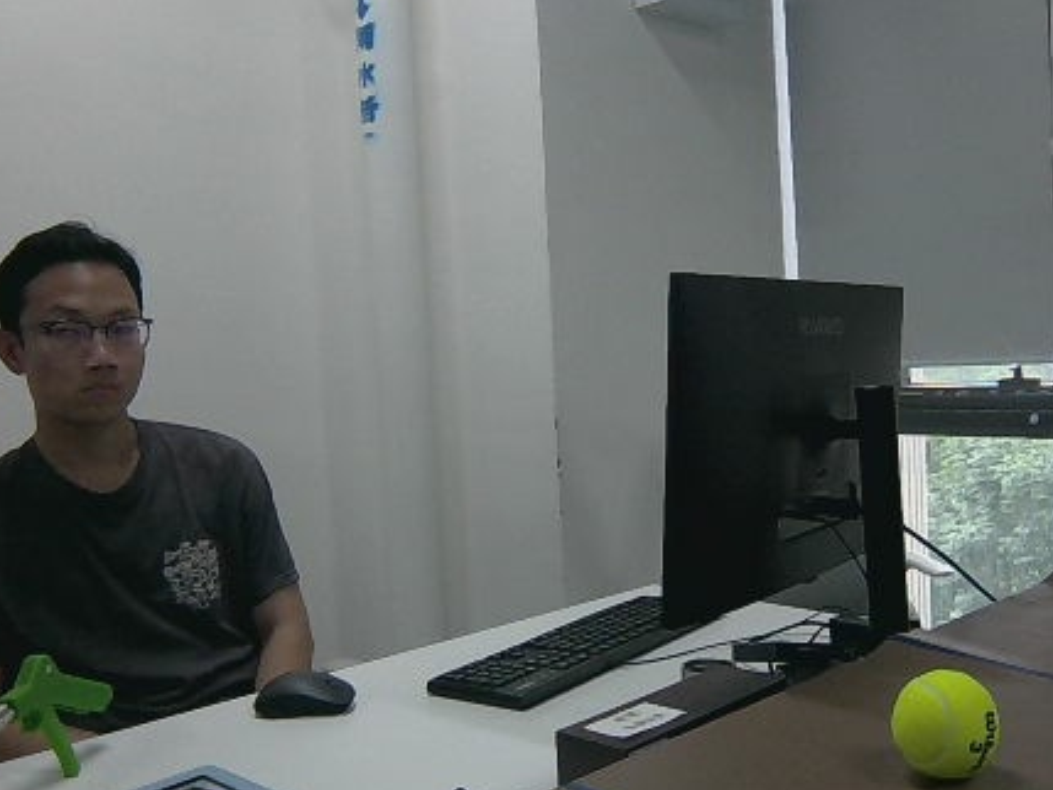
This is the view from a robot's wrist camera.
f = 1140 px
Q: How wide is the tennis ball where the fingers would close on it?
A: 4 centimetres B: 7 centimetres
A: B
